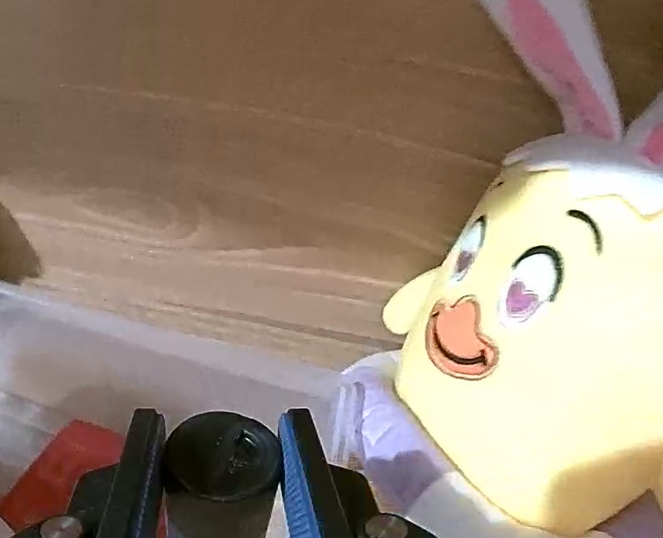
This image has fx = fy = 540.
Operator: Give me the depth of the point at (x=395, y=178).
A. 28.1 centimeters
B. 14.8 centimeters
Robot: A
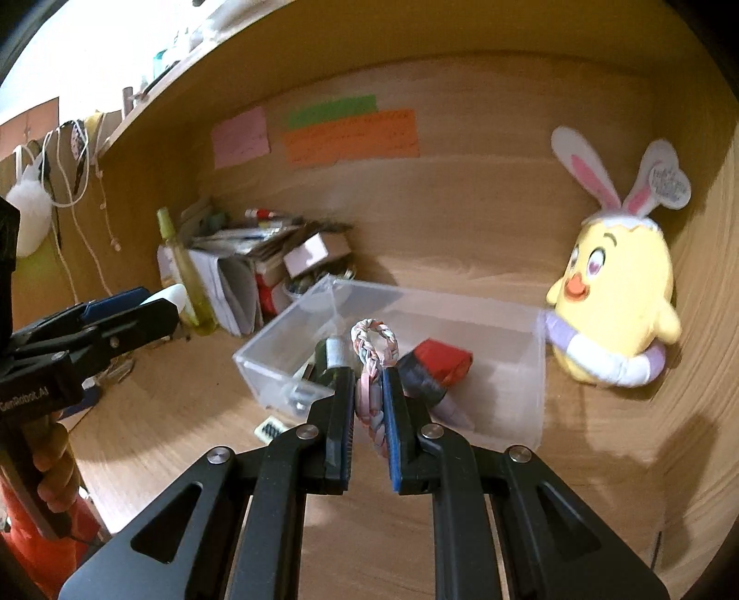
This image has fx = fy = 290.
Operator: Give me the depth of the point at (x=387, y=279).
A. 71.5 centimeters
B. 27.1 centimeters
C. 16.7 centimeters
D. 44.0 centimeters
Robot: D
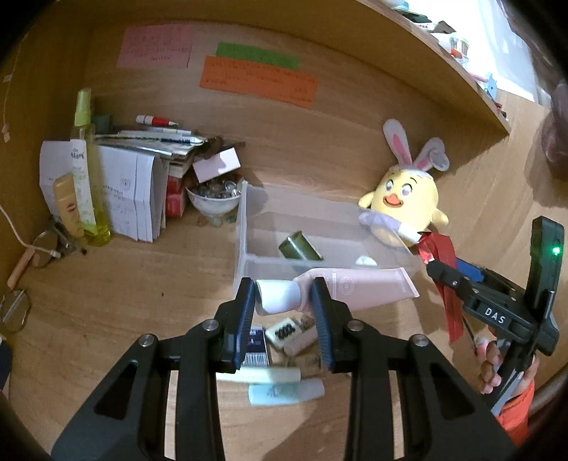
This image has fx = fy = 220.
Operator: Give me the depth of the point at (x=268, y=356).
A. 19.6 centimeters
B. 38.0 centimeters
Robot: A
